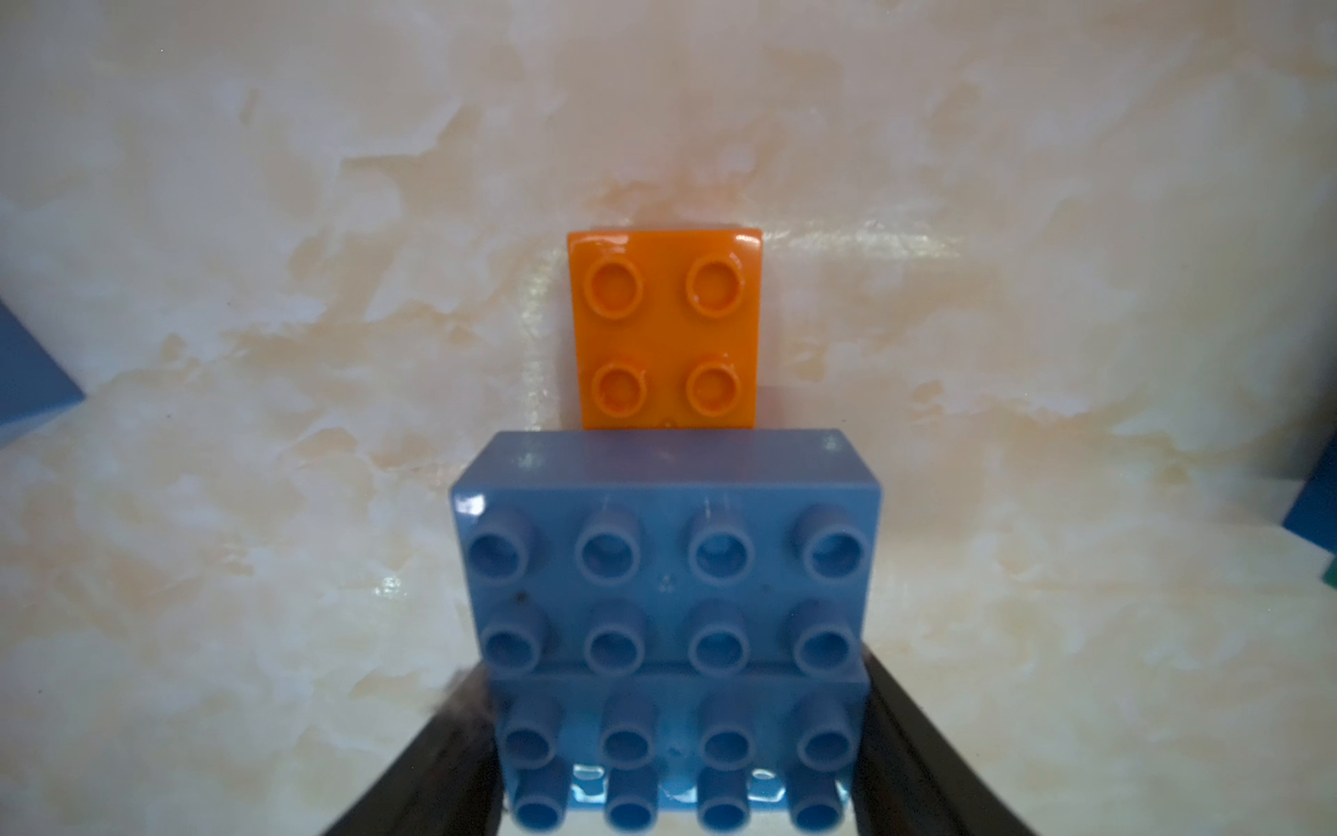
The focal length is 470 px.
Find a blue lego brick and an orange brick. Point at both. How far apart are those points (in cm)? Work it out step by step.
Blue lego brick: pixel (689, 535), depth ≈ 7.2 cm
Orange brick: pixel (666, 291), depth ≈ 8.2 cm
Offset in the image plane ≈ 3.7 cm
Depth offset = 8.2 - 7.2 = 1.0 cm
Distance = sqrt(offset in the image plane^2 + depth offset^2) = sqrt(3.7^2 + 1.0^2) = 3.8 cm
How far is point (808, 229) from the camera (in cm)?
9.3
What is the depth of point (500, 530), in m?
0.069
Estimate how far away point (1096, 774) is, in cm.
14.1
